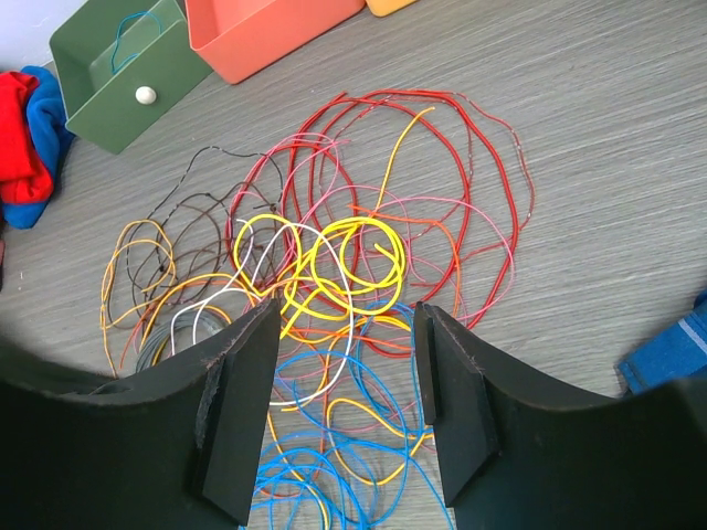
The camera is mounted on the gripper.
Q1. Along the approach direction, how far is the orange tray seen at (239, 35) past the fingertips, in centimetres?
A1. 37.1 centimetres

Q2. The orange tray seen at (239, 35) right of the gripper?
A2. no

